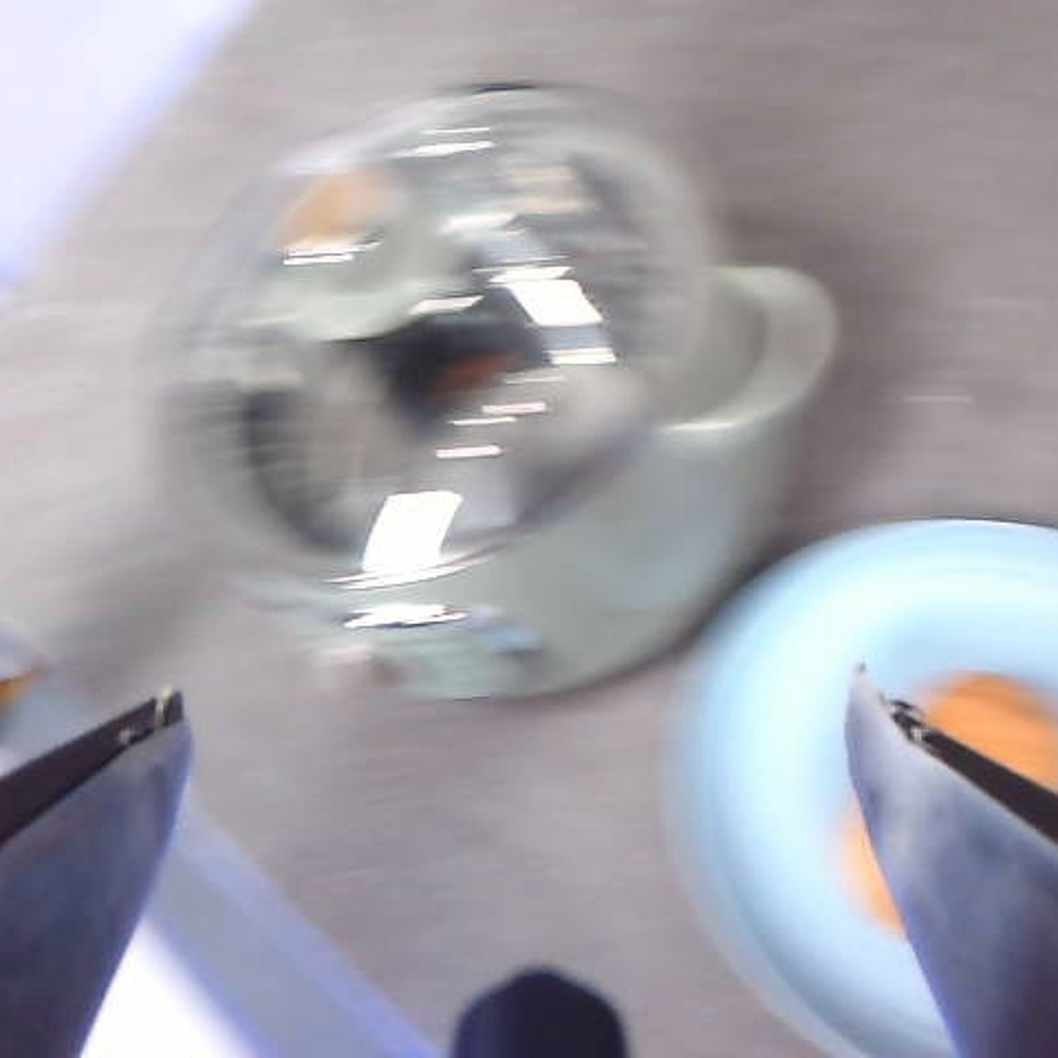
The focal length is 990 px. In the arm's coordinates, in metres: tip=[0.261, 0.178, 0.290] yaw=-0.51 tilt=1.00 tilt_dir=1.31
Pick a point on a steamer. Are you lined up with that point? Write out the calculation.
Steamer: at (461, 375)
Spot straight below the gripper: (794, 1010)
Offset right in the image ≈ -0.118 m
Offset up in the image ≈ 0.287 m
Image right, in the arm's axes = (cos(yaw), sin(yaw)) = (cos(-0.51), sin(-0.51)) = (0.873, -0.488)
Image up, in the arm's axes = (-sin(yaw), cos(yaw)) = (0.488, 0.873)
Move = offset right · image right + offset up · image up = -0.118 · (0.873, -0.488) + 0.287 · (0.488, 0.873) = (0.037, 0.308) m
Goal = tip + move = (0.261, 0.178) + (0.037, 0.308) = (0.298, 0.486) m
Length of the move = √(0.037² + 0.308²) = 0.310 m
Lined up (within 0.02 m)? 0.310 ≥ 0.02, so no
